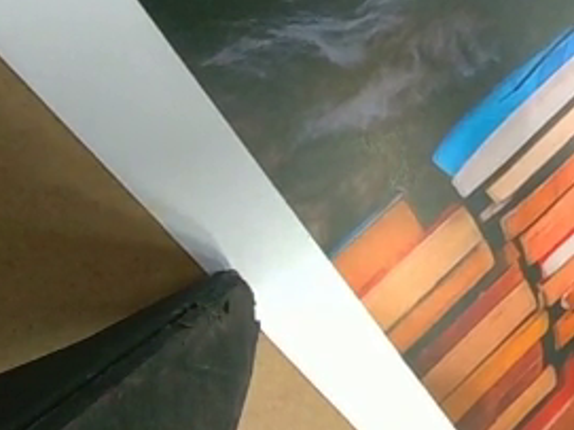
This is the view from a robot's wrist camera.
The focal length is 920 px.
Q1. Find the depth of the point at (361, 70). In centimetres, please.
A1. Roughly 14.5 centimetres.

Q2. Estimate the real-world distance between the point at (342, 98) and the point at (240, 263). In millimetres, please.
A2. Estimated: 32 millimetres.

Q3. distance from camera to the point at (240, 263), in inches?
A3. Somewhere near 6.2 inches.

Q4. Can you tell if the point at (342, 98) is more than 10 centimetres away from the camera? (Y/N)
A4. Y

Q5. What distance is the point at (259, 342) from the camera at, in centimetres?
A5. It's roughly 16.9 centimetres from the lens.

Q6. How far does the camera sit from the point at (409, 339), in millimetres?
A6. The depth is 192 millimetres.

